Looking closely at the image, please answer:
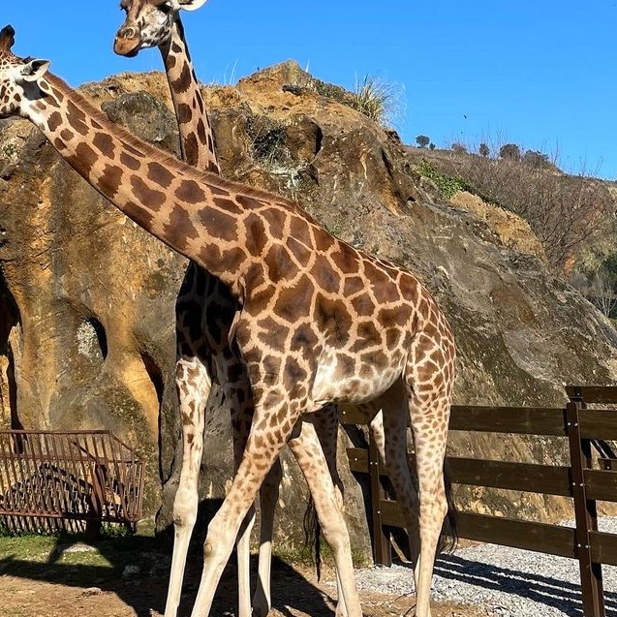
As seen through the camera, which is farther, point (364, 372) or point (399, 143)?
point (399, 143)

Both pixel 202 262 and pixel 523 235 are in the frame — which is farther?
pixel 523 235

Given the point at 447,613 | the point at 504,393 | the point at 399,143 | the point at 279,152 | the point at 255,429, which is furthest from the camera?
the point at 399,143

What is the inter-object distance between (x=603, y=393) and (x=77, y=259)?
6.53 m

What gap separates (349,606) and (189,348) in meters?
1.86

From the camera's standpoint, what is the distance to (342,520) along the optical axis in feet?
19.2

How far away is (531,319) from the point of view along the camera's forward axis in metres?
13.3

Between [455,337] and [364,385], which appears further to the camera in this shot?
[455,337]

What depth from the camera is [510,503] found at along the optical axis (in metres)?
10.3

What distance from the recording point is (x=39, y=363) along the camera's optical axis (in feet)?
41.1

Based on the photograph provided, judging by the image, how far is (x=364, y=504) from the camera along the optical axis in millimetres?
9400

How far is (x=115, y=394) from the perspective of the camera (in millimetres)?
11898

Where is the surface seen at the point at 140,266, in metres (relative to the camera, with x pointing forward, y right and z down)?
(12.08, -2.09, -0.52)

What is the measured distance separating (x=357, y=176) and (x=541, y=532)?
6.75 m

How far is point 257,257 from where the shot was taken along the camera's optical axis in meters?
5.68

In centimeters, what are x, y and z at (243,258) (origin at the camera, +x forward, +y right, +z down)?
(568, -38, -29)

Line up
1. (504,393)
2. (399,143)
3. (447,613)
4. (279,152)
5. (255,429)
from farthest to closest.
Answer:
(399,143), (279,152), (504,393), (447,613), (255,429)

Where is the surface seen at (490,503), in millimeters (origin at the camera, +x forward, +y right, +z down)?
(10215, 1837, 1968)

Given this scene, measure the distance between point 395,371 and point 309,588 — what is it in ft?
9.91

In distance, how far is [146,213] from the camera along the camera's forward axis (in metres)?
5.72

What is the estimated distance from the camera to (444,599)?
804 cm

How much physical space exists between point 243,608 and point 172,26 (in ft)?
13.1

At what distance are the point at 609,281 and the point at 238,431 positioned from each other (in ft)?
220
